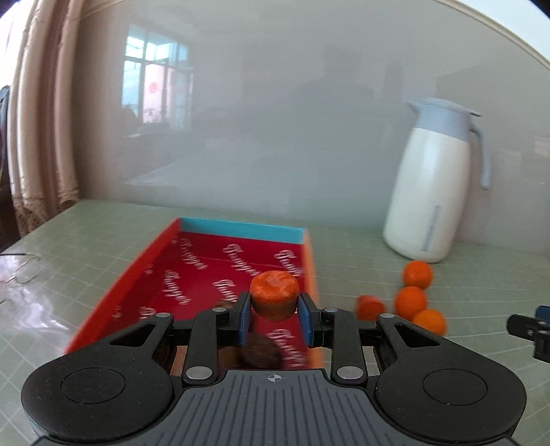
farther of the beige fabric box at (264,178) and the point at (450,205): not in this picture
